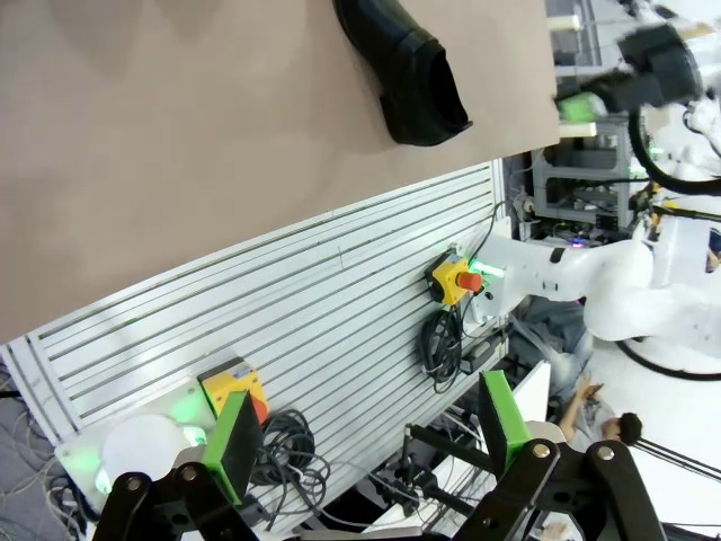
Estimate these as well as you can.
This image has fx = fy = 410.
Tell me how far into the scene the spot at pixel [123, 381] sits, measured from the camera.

47.1 cm

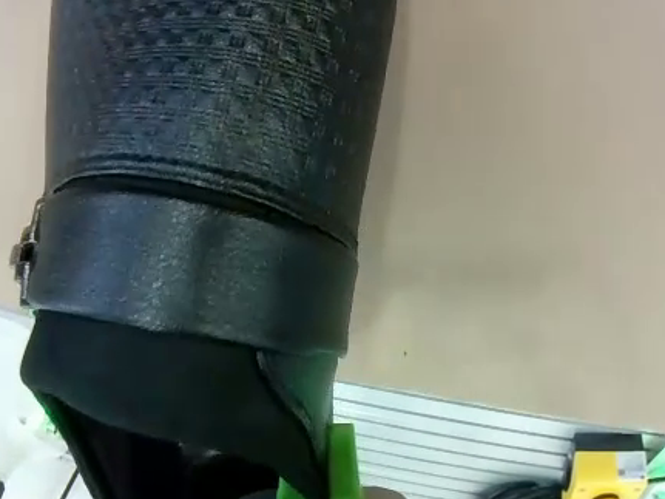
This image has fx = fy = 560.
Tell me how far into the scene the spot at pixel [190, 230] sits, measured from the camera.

9.2 cm

